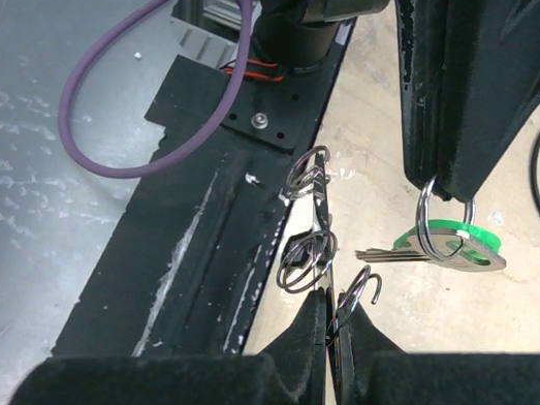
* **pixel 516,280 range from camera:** 36.5 centimetres.
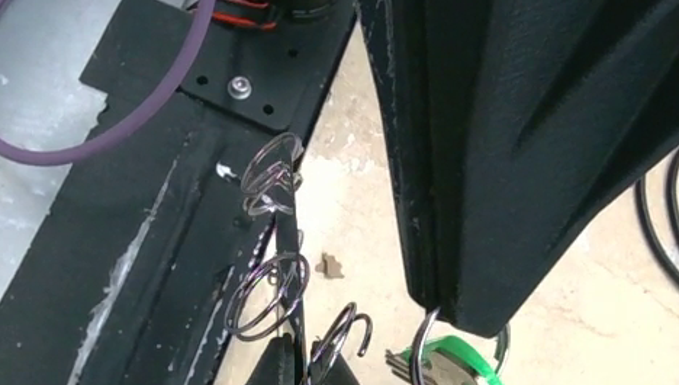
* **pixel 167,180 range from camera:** 33.8 centimetres.
